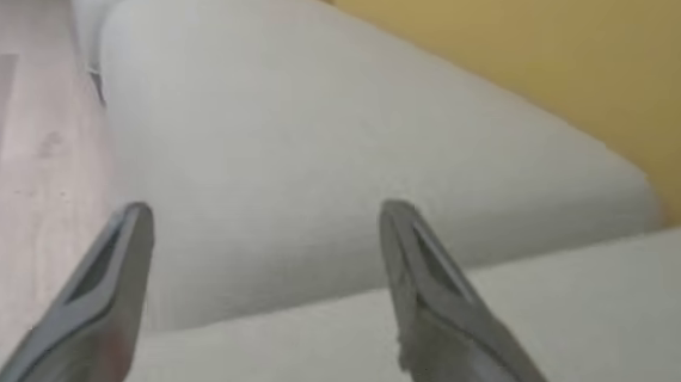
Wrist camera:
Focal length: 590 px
How far is the spot at (x=255, y=148) from me, looking through this camera?
0.632 m
which is deeper the spot at (x=57, y=105) or the spot at (x=543, y=148)
the spot at (x=57, y=105)
How far into the scene is the spot at (x=672, y=209), counting from the camera?
0.775 m
Depth reading at the spot at (x=290, y=258)?
0.520 m
From where this photo was taken, how far away is the spot at (x=575, y=119)?
0.878 m
So how far away from us is the spot at (x=313, y=29) in this picture?
1.082 m
